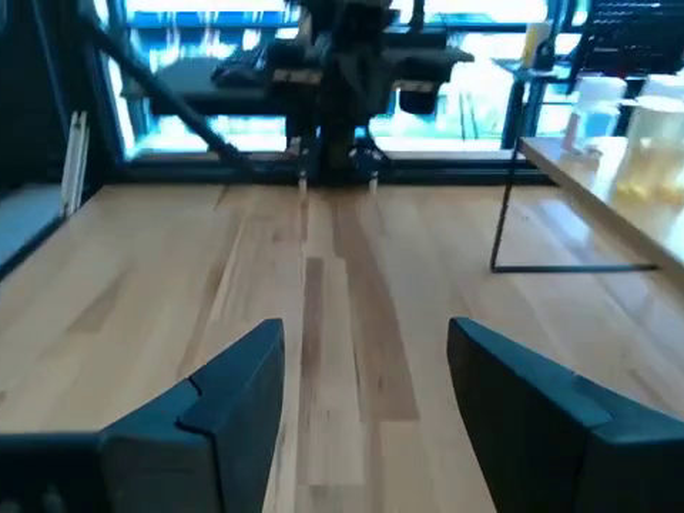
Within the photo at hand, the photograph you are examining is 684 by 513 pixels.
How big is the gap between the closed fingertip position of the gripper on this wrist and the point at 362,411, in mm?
253

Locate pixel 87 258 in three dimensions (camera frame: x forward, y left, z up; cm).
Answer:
(51.4, 28.9, -0.2)

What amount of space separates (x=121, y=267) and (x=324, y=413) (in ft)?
0.984

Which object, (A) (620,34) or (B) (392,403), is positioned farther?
(A) (620,34)

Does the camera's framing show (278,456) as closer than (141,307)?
Yes

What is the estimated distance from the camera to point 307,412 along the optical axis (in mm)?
340

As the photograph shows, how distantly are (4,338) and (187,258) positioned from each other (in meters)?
0.188

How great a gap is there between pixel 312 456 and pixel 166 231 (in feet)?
1.241

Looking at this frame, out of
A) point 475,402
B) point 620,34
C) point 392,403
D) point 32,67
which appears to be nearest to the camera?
point 475,402

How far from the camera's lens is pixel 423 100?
516 millimetres

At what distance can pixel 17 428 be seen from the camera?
31.5 centimetres

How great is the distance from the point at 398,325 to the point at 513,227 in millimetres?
272

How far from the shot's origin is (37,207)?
63.1 cm

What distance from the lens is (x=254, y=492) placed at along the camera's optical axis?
0.077m

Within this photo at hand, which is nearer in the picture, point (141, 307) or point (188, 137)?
point (141, 307)

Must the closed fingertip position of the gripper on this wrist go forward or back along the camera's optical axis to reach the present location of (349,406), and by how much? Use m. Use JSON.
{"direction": "forward", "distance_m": 0.236}

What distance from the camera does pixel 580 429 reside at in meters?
0.061

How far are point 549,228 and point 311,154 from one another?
36.1 cm

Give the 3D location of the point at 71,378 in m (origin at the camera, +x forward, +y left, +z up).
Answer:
(0.358, 0.214, -0.097)

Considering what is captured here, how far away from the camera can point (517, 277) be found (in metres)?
0.510

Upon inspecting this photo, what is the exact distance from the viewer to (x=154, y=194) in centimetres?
68.0

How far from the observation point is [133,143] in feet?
2.351

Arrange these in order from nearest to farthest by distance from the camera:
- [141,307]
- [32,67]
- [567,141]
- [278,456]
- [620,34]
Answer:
[278,456], [567,141], [141,307], [32,67], [620,34]

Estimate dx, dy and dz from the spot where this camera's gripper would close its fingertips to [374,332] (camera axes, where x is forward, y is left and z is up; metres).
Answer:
(0.311, -0.021, -0.050)

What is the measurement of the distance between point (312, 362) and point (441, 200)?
0.392 m

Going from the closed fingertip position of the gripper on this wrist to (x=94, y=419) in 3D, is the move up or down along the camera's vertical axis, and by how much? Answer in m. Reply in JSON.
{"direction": "down", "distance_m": 0.099}

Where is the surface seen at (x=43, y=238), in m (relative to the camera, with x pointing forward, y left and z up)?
(0.556, 0.368, 0.022)
